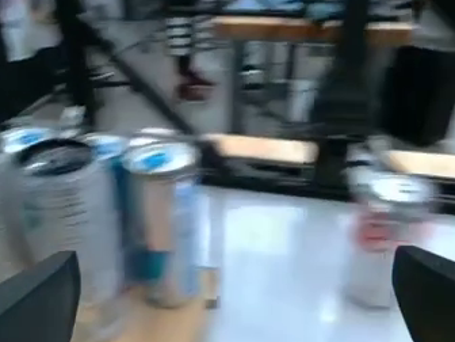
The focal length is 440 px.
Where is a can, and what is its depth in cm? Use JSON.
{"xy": [160, 163], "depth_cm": 31.5}
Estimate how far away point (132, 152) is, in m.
0.334
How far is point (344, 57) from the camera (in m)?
0.524
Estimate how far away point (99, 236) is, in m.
0.301
